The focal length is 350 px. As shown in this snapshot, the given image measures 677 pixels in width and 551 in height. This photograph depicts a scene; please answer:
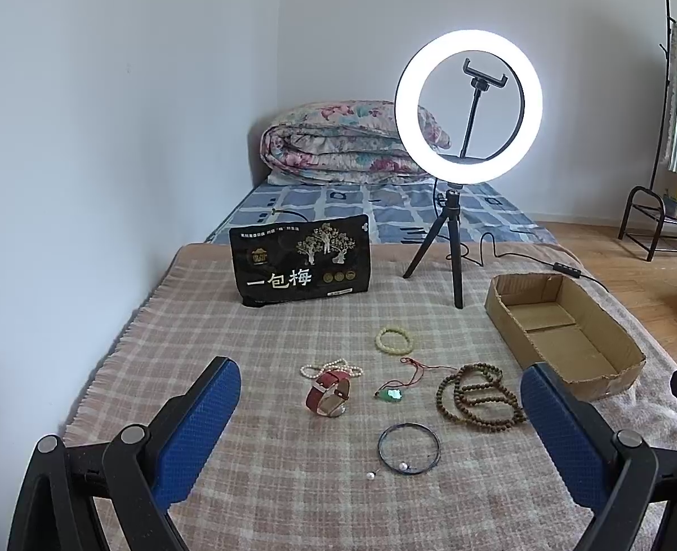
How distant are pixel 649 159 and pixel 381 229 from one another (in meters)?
2.20

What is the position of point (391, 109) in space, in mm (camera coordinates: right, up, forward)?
(191, 634, 1212)

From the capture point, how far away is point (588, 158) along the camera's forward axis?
1.66m

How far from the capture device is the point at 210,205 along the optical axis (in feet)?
3.09

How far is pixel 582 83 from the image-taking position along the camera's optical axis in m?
1.43

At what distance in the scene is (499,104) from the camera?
1594mm

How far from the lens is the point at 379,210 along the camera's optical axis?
3.554ft

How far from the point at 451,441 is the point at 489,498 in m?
0.09

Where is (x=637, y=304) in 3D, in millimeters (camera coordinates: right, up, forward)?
(1258, -138, 1062)

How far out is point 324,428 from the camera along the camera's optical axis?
380mm

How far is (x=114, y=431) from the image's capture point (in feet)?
1.14

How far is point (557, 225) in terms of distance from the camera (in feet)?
6.00

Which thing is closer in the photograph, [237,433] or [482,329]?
[237,433]

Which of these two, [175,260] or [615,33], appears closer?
[175,260]

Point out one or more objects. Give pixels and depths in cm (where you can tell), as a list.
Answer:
- loose pearl [370,475]: 31.9 cm
- jade pendant [391,394]: 41.9 cm
- checked blanket [274,500]: 29.7 cm
- dark bangle [409,449]

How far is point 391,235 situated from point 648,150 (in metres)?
2.18

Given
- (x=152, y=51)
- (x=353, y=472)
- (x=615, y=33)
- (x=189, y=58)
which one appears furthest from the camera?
(x=615, y=33)

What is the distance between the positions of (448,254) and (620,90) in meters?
1.96
